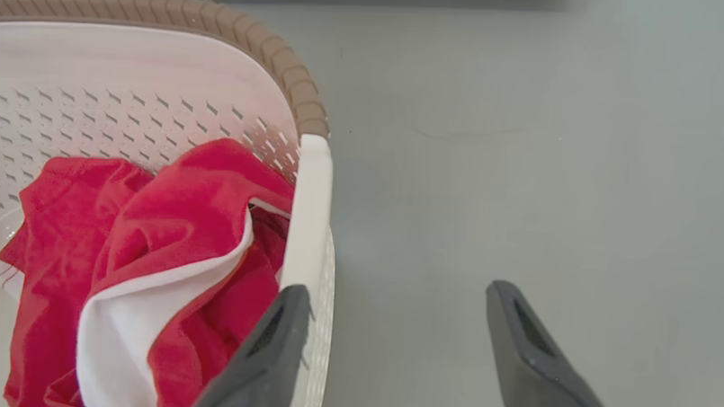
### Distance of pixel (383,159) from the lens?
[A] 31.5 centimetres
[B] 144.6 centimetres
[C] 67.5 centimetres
[A]

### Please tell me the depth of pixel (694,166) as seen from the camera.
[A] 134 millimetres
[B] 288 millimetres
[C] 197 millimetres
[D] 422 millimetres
[B]

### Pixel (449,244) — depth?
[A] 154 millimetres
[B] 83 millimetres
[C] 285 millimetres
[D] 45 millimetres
[C]

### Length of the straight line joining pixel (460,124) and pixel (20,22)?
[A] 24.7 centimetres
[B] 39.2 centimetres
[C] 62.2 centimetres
[A]

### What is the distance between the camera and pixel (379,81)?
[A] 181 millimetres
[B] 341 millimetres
[B]

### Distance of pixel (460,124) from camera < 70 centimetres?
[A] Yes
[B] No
[A]

